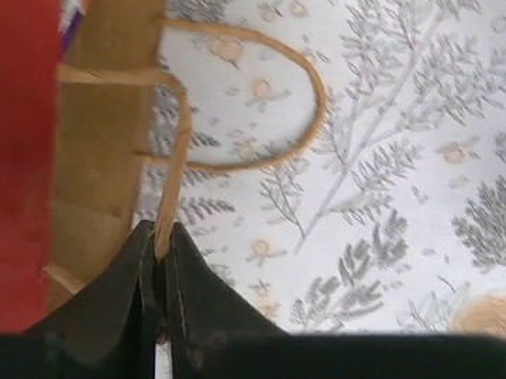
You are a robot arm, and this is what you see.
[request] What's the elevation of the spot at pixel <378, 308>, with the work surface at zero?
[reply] 0.000 metres
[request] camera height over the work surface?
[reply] 0.270 metres
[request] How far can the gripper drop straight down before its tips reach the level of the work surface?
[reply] 0.140 metres
